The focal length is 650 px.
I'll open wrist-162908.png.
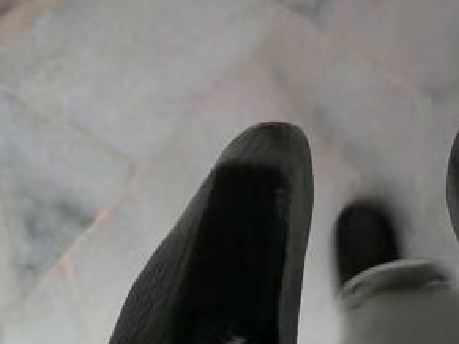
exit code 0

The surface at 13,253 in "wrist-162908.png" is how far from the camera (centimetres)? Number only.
75.3
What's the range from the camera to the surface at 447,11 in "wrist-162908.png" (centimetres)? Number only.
64.7
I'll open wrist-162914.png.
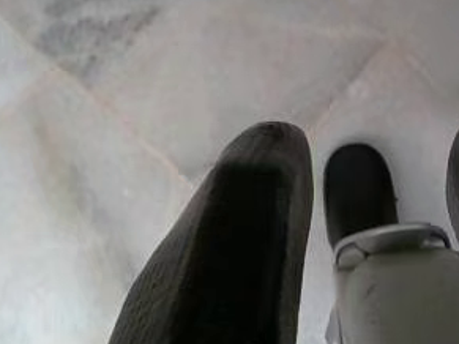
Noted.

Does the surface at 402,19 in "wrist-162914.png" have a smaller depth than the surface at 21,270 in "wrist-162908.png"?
yes
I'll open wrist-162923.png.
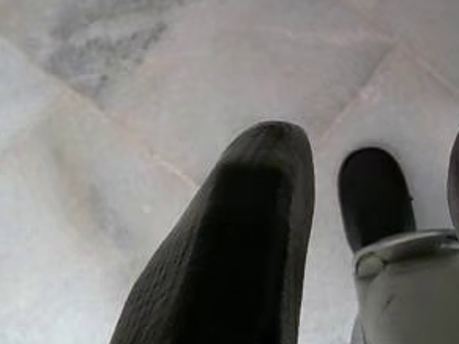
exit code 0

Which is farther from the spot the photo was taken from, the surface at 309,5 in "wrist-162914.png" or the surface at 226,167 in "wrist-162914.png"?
surface at 309,5 in "wrist-162914.png"
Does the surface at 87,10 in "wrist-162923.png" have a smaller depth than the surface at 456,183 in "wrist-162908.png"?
no
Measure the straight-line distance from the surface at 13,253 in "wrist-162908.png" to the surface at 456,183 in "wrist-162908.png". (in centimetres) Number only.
71.1
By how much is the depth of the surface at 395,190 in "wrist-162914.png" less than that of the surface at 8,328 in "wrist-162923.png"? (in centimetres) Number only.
9.9
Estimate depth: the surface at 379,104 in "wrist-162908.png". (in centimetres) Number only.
66.7
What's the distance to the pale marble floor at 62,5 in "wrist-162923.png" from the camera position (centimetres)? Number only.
72.2
